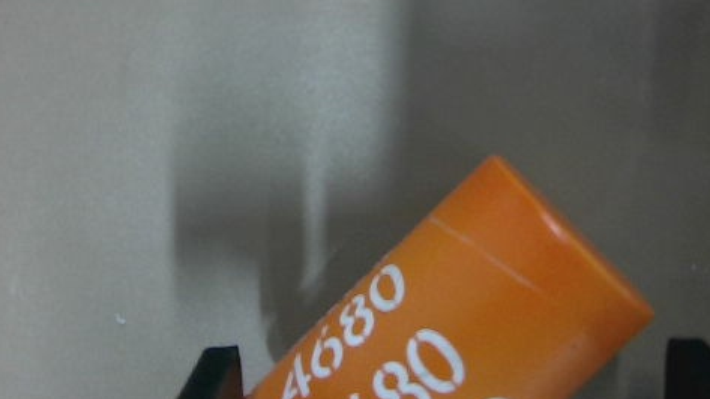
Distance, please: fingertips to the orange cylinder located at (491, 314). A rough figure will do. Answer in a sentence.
Measured at the fingertips, my distance to the orange cylinder located at (491, 314) is 5 cm.
